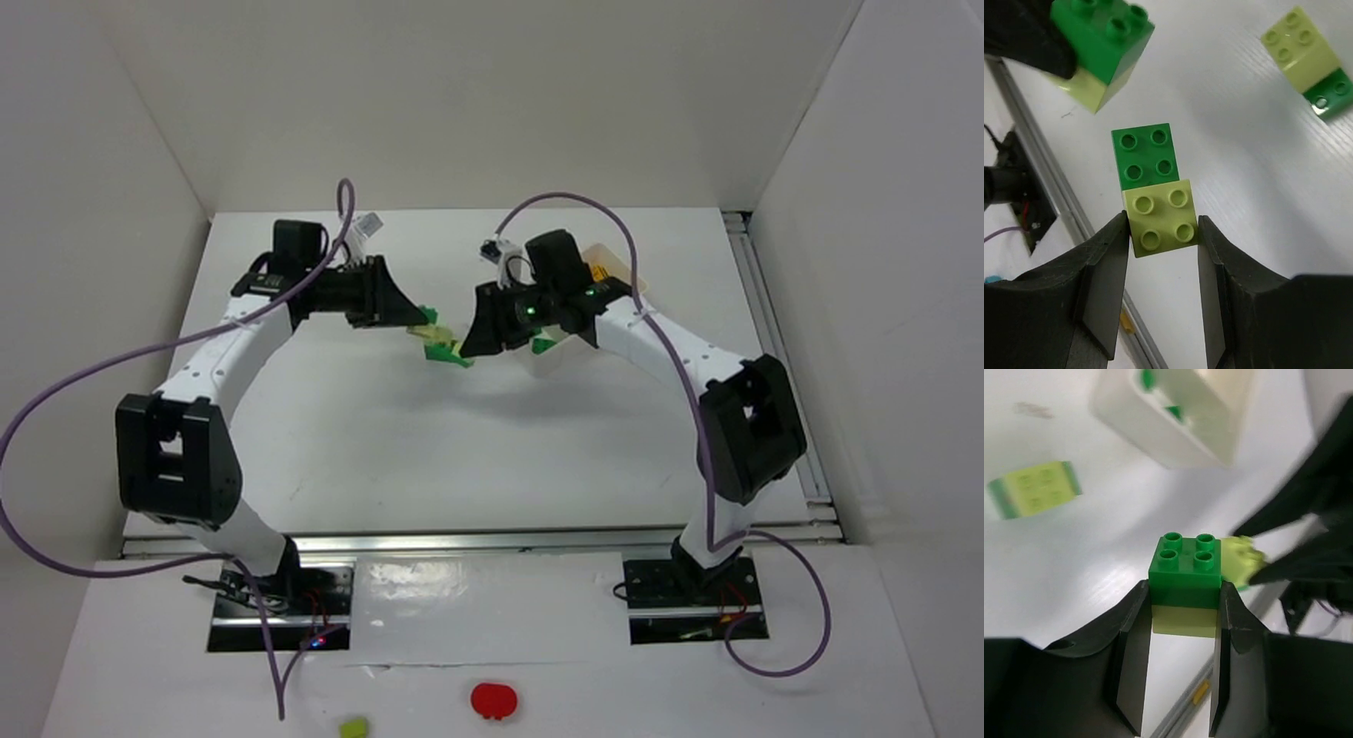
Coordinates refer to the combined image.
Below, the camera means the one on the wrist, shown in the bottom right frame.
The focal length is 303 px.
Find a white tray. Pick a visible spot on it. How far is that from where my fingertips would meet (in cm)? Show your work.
Where the fingertips would meet: at (1176, 590), depth ≈ 14.9 cm
White tray: at (1162, 434), depth ≈ 30.0 cm
Ahead = object depth - fingertip depth = 30.0 - 14.9 = 15.1 cm
Right of the fingertips ≈ -2.0 cm
Down from the fingertips ≈ -13.8 cm
Straight-line distance = √(ahead² + right² + down²) = √(15.1² + (-2.0)² + (-13.8)²) = 20.6 cm
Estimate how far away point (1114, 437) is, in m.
0.328
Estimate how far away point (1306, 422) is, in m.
0.645
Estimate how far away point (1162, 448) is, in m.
0.329
